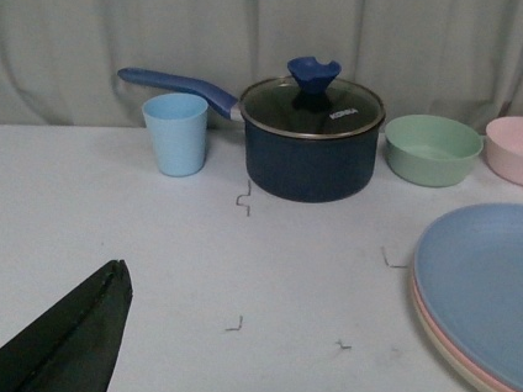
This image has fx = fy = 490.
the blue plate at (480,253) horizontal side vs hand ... right
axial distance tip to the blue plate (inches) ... 11.4
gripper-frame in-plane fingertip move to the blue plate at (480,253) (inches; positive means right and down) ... [7.5, 9.7]
